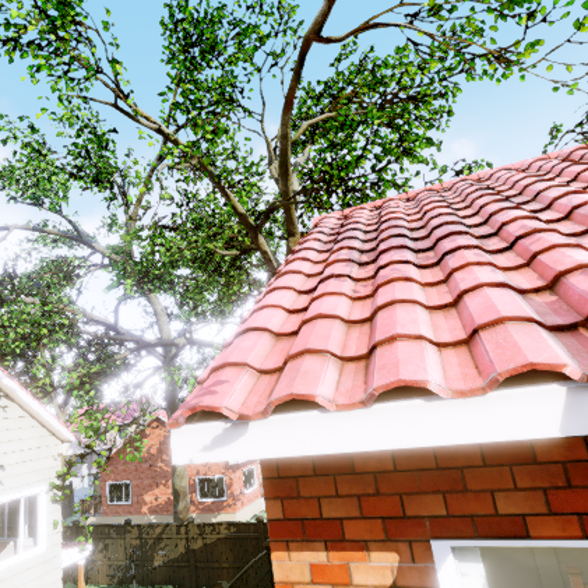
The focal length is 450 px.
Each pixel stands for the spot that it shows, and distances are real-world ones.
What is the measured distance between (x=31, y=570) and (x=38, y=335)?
6035 millimetres

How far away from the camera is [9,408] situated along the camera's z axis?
9755mm

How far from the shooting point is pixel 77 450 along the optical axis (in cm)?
1116

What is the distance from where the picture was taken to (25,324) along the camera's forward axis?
12.3 metres

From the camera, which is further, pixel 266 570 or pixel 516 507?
pixel 266 570

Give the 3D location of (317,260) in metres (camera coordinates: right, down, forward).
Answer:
(0.25, -0.40, 5.30)

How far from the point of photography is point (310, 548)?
2.93 meters

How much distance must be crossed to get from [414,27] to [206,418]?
28.3 feet

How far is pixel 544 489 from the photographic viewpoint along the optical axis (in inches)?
104

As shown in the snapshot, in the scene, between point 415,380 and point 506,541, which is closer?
point 415,380

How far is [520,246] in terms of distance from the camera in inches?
147

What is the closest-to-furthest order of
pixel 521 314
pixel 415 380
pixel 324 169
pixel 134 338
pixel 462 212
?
pixel 415 380
pixel 521 314
pixel 462 212
pixel 324 169
pixel 134 338

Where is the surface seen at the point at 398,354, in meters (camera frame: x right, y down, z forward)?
(0.55, 0.32, 2.51)

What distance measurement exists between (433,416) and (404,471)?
0.75 m

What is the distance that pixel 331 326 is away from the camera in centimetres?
320

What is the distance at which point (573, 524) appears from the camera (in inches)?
102

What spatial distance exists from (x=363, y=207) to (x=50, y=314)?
1068cm

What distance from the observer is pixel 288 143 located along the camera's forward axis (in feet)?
39.8

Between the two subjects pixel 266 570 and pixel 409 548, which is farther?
pixel 266 570

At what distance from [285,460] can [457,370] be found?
1.32 meters

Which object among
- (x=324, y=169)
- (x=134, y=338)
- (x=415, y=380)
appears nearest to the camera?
(x=415, y=380)

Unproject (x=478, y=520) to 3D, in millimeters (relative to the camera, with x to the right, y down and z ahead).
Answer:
(1009, 1259, 2701)

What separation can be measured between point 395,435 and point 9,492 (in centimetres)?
1053
